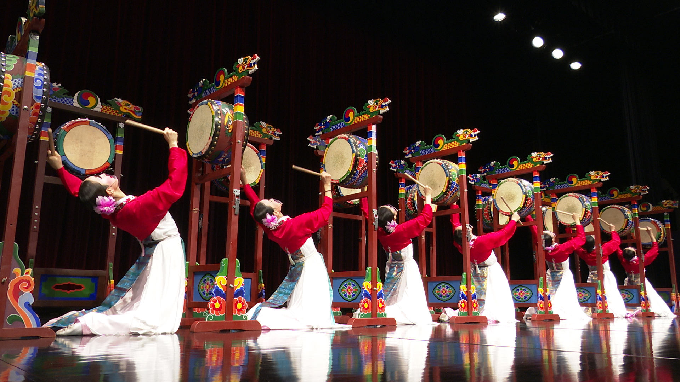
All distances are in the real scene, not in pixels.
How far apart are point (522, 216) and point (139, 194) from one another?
4401 millimetres

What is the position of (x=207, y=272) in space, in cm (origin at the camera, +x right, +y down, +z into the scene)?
(-95, 58, 378)

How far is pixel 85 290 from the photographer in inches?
153

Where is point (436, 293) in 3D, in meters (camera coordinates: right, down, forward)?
(1.02, 1.08, 5.56)

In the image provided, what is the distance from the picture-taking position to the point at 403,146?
818cm

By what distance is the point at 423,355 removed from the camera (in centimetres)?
192

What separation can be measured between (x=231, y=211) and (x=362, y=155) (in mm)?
1499

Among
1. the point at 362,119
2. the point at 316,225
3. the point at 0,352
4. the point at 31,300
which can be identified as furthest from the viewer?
the point at 362,119

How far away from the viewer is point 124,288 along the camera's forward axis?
3.19 metres

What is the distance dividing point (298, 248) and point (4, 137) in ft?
6.68

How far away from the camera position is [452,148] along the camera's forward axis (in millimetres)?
5543

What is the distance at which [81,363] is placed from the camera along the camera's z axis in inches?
63.2

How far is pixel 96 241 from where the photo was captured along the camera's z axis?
16.5 ft

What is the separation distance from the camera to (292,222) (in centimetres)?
389

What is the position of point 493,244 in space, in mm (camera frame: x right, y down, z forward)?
(1629, 572, 5594)

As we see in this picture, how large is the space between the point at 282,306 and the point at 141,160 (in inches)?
82.0

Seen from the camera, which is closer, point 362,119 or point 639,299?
point 362,119

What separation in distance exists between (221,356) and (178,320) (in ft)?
4.75

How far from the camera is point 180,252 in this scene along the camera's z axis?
331 centimetres

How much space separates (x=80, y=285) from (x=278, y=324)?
1.50 metres

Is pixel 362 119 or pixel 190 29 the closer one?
pixel 362 119

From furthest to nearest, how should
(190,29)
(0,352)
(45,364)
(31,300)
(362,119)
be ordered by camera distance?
(190,29), (362,119), (31,300), (0,352), (45,364)

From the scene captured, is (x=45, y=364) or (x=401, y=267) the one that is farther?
(x=401, y=267)
